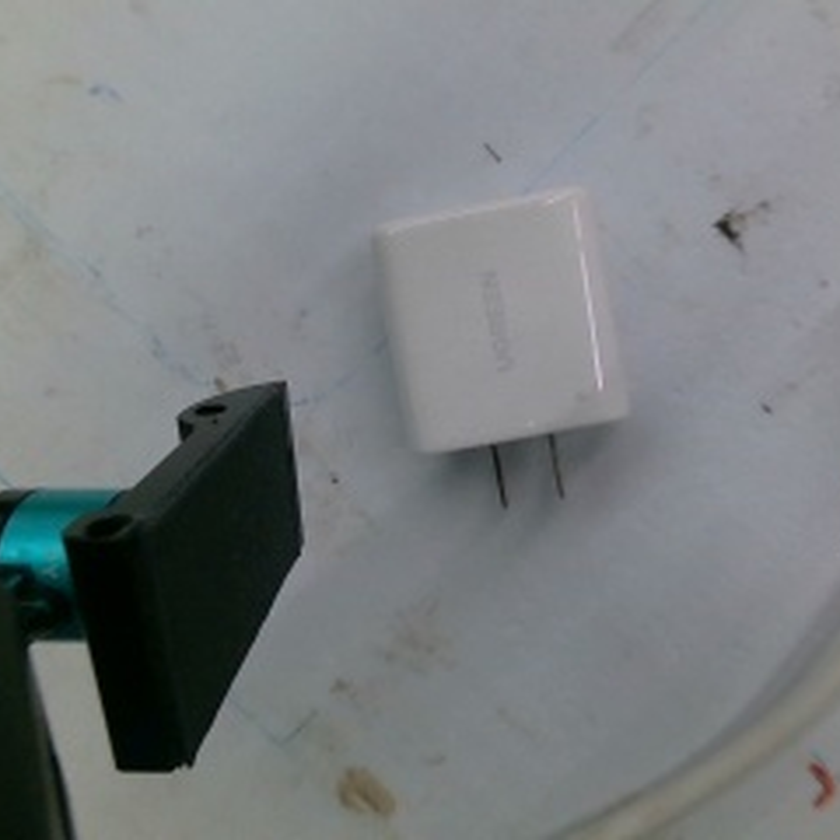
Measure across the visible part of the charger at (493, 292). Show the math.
Actual size: about 4.7 cm
Endpoints: (477, 209), (522, 439)
Apparent size = sqrt((522 - 477)^2 + (439 - 209)^2) = 234 px
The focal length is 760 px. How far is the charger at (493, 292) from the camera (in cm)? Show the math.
Depth = focal length * actual size / apparent size = 760 * 4.7 / 234 = 15.3 cm
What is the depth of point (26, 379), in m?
0.18
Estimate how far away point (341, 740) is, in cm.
18.6
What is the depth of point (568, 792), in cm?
18.4
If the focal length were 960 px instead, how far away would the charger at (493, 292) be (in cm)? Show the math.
Depth = focal length * actual size / apparent size = 960 * 4.7 / 234 = 19.3 cm
